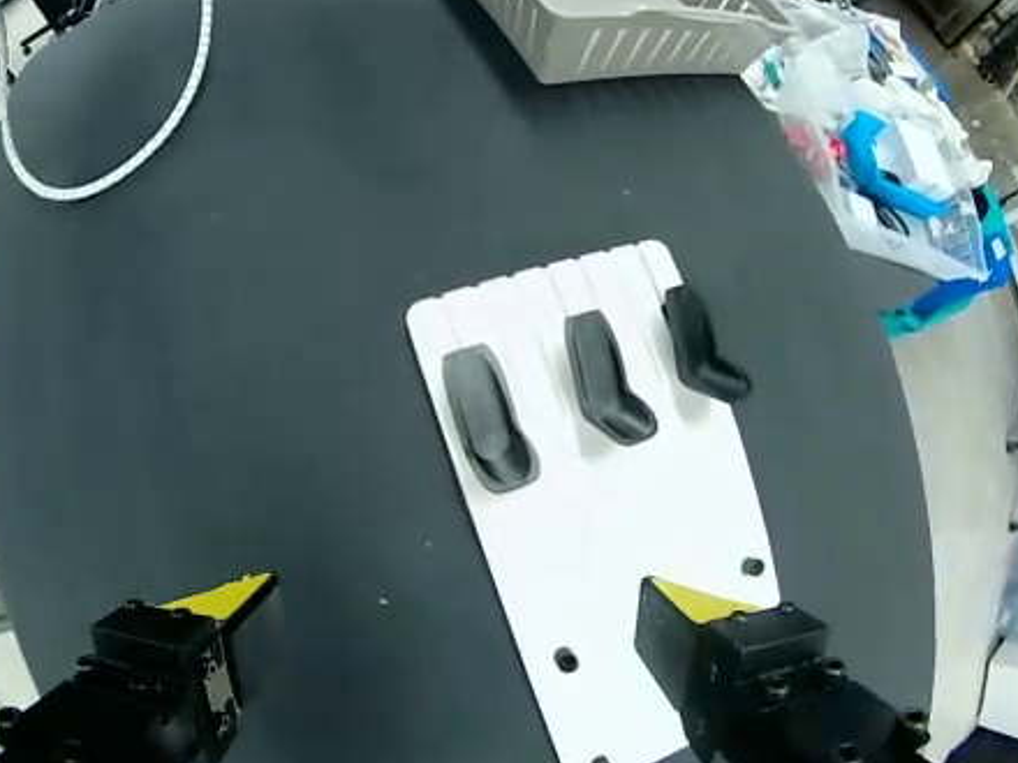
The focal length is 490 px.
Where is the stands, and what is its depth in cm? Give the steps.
Location: (609, 375)
Edges: (569, 316), (633, 445)
Size in the image = sqrt((633 - 569)^2 + (445 - 316)^2) = 144 px
Actual size: about 6.8 cm
Depth = focal length * actual size / size in the image = 490 * 6.8 / 144 = 23.1 cm
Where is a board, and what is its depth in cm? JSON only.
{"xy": [623, 588], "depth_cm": 23.4}
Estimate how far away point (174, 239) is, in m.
0.258
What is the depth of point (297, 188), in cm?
26.7
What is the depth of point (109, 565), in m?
0.227
